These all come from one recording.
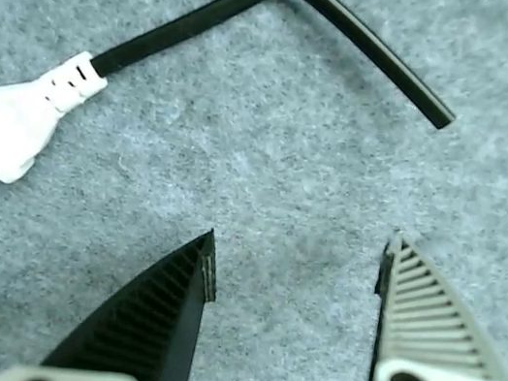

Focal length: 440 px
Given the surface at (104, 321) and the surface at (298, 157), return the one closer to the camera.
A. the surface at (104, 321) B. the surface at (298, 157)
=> A
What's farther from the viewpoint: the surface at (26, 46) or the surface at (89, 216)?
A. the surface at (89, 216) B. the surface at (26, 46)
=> A
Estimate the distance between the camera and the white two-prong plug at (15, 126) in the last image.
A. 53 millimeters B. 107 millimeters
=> B
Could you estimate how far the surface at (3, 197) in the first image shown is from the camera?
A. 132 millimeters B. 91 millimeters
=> A
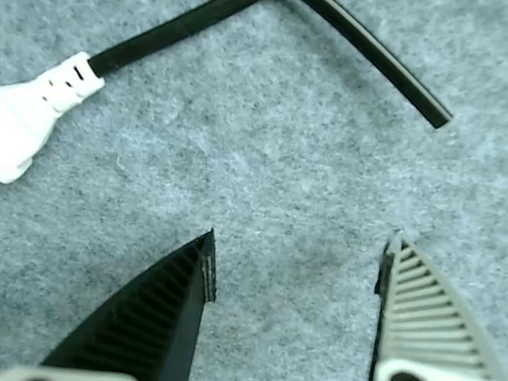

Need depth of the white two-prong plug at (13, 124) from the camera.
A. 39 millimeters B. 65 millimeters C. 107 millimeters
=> C
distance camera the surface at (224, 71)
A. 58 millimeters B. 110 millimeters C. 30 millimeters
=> B
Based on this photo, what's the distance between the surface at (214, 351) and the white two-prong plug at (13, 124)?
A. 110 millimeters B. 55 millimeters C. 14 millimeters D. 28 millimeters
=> A
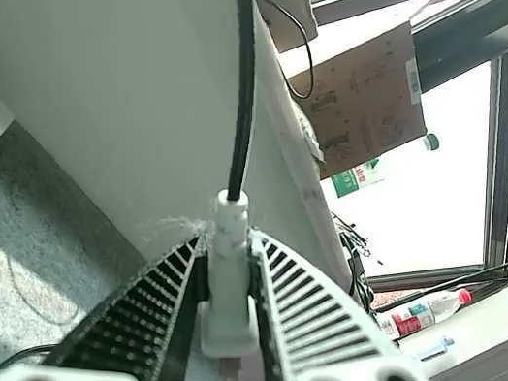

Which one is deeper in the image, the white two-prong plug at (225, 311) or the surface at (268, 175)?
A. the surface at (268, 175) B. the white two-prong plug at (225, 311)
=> A
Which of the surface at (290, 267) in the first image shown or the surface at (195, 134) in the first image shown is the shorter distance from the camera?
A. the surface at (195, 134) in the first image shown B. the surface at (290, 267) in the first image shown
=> A
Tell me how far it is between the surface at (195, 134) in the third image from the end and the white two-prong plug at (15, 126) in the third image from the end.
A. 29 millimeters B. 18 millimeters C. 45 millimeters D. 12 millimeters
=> C
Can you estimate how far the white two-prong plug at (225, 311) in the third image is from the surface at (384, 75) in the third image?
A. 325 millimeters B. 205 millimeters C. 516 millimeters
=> C
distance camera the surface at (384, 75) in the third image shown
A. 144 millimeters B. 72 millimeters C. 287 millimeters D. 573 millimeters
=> D
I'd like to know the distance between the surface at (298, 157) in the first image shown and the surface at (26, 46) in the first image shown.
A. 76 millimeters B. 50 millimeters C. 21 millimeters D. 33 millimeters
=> A
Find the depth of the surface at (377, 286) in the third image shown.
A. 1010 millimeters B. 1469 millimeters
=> B
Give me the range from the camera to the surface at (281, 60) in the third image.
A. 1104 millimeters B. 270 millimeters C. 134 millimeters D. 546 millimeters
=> D
